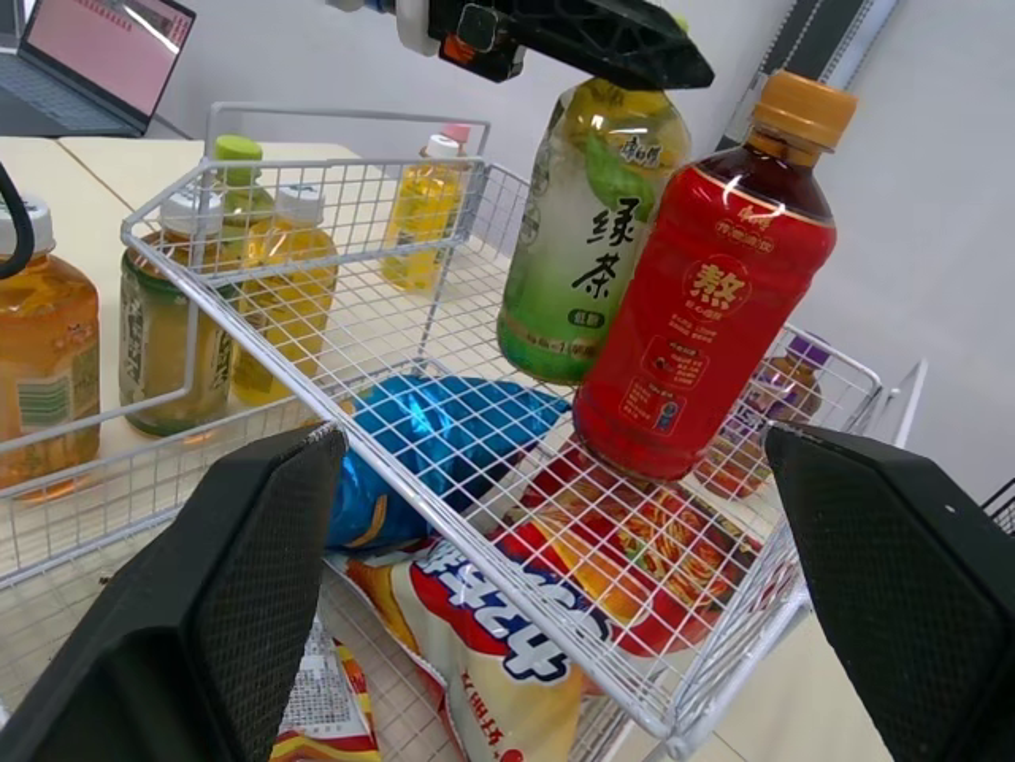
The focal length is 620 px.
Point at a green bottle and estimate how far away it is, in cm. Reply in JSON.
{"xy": [587, 237], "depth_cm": 23.9}
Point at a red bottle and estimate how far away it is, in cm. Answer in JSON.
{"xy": [698, 300], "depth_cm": 20.7}
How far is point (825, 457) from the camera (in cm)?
8.6
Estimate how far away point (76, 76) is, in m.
1.036
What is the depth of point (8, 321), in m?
0.261
